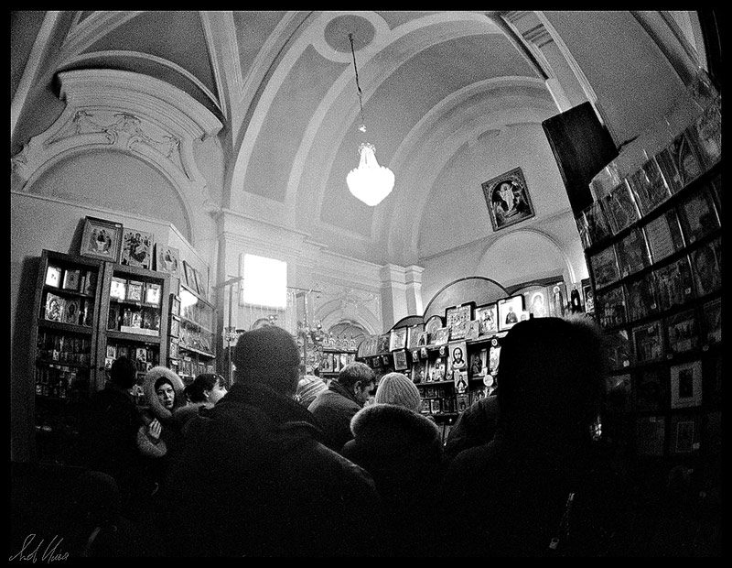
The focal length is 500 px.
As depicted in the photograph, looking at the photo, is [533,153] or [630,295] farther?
[533,153]

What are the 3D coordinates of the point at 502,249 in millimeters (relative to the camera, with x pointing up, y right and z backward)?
(649, 2587, -9375)

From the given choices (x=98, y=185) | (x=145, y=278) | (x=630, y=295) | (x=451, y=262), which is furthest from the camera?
(x=451, y=262)

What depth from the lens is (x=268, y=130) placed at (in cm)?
817

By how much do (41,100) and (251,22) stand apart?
116 inches

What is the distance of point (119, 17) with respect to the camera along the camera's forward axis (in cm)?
624

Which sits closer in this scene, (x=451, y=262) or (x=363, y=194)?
(x=363, y=194)

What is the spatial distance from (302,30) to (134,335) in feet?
16.3

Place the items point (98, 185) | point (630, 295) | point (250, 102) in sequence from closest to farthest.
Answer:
1. point (630, 295)
2. point (98, 185)
3. point (250, 102)

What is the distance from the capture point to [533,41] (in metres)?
3.80

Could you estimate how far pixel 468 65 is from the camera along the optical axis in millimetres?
8625

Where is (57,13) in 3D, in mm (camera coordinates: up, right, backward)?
(2320, -2650, -4254)

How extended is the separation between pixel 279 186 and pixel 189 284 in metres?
2.81

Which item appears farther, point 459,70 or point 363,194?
point 459,70

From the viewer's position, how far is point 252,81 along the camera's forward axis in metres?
7.73

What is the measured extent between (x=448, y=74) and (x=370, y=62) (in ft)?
5.24

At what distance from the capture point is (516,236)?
9148 millimetres

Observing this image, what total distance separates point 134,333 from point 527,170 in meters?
7.03

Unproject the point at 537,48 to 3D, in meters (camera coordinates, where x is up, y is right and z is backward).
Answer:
(1.79, 1.31, -3.78)

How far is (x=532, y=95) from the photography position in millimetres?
8367

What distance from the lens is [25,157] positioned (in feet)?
19.3

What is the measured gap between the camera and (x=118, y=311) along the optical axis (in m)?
5.21

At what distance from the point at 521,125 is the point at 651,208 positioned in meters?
7.13
